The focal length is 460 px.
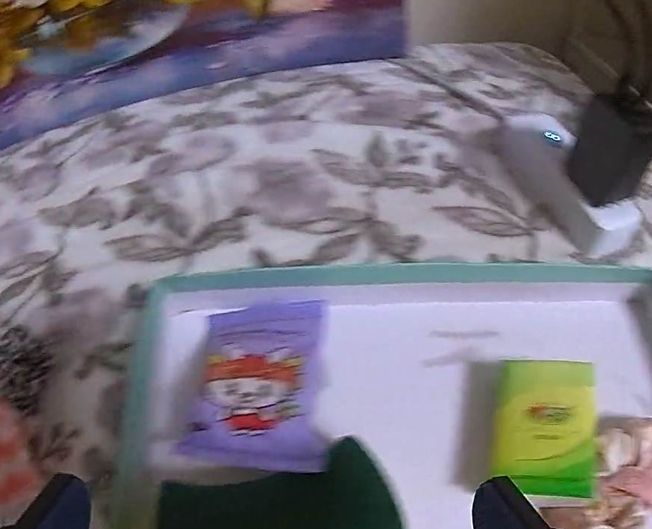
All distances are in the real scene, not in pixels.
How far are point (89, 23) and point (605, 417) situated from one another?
477mm

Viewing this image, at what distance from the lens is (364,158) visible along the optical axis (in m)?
0.321

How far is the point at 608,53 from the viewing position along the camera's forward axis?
45.4 cm

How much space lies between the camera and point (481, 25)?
465 mm

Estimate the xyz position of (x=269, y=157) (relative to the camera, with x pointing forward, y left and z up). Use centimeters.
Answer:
(32.5, 3.9, 7.8)

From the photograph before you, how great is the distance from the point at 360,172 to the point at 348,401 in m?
0.163

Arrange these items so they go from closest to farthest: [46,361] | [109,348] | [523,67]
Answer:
1. [46,361]
2. [109,348]
3. [523,67]

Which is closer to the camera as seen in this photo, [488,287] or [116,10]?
[488,287]

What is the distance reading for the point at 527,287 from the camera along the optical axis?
236mm

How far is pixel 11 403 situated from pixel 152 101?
31.0cm

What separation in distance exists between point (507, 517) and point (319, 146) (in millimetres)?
287

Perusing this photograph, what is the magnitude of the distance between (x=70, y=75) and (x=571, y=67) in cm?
57.2

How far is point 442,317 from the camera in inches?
9.30

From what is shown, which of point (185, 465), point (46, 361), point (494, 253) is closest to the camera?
point (185, 465)

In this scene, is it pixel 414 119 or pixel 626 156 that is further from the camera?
pixel 414 119

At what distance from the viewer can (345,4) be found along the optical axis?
0.378m

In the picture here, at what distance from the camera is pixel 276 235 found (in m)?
0.280

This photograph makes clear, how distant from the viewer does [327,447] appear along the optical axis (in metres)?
0.168

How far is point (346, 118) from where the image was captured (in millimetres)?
353

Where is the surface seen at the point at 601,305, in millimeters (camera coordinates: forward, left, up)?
(241, -165, -17)

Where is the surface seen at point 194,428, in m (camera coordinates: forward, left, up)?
(0.170, 0.052, -0.065)

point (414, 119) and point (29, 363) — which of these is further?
point (414, 119)

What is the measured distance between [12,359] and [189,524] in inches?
4.70
